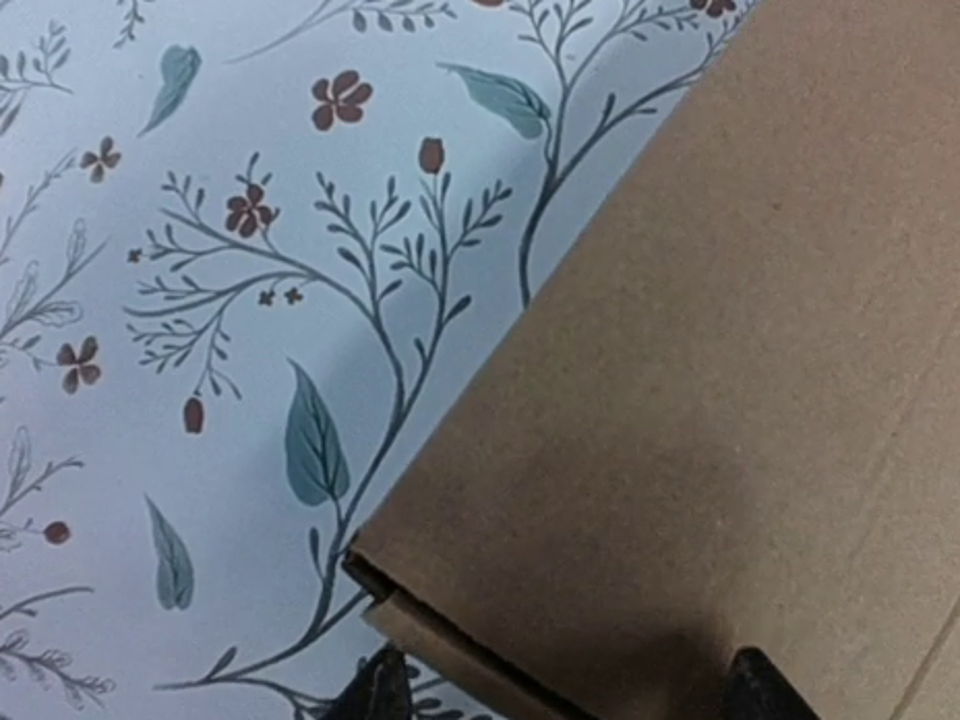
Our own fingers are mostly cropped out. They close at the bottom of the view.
Gripper-frame vertical error to the cardboard at pixel [851, 404]?
Answer: 3.1cm up
Q: lateral offset of the cardboard at pixel [851, 404] from the end effector's fingertips.
Answer: 4.5cm right
Advance the TCP 6cm along its approach direction: would it remain short of the cardboard at pixel [851, 404]?
Answer: no
